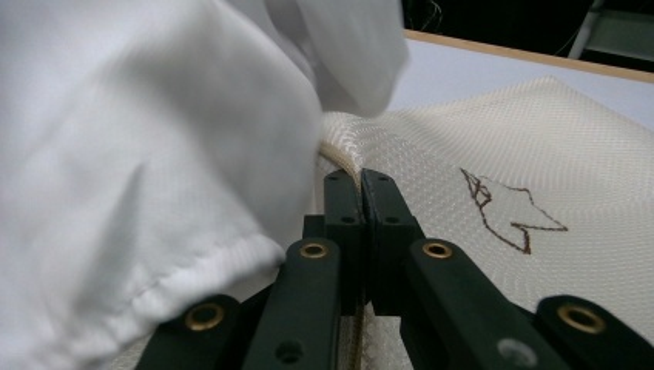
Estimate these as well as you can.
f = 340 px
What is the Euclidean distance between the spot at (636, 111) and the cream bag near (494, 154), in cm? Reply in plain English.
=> That's roughly 15.1 centimetres.
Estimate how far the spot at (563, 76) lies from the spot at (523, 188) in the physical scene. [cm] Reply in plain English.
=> Best guess: 20.2 centimetres.
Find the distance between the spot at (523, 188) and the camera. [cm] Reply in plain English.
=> 22.8 centimetres from the camera.
